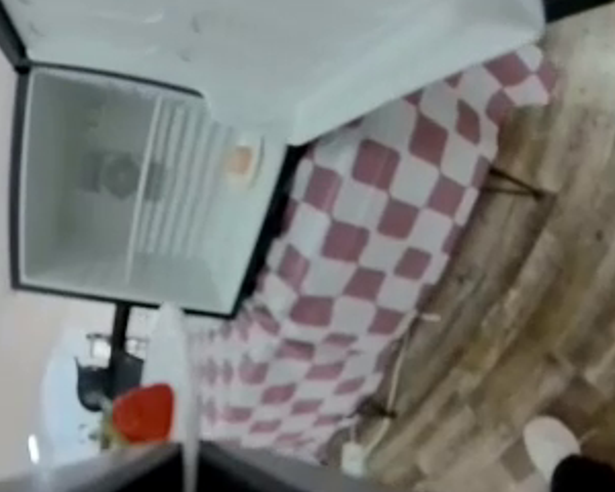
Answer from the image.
How far back from the lens is pixel (160, 177)? Reply in plain English. Pixel (160, 177) lies at roughly 0.635 m from the camera.
What's the distance to pixel (23, 97) from the camera position? Reply in plain English. Pixel (23, 97) appears at a camera distance of 0.309 m.
Is pixel (413, 242) or is pixel (206, 423) the farther one from the camera? Reply in plain English. Looking at pixel (413, 242) and pixel (206, 423), the one further back is pixel (206, 423).
In this picture, how far from the camera is pixel (380, 329)? Reply in plain English. Measured from the camera, pixel (380, 329) is 0.654 m away.
what is distance of pixel (185, 240) to the camera
Reply in plain English. Looking through the camera, pixel (185, 240) is about 0.713 m away.
distance camera pixel (191, 158)
Reply in plain English. The distance from the camera to pixel (191, 158) is 0.652 m.
For the log: distance between pixel (185, 240) and pixel (413, 242)? Reply in plain English. distance from pixel (185, 240) to pixel (413, 242) is roughly 0.496 m
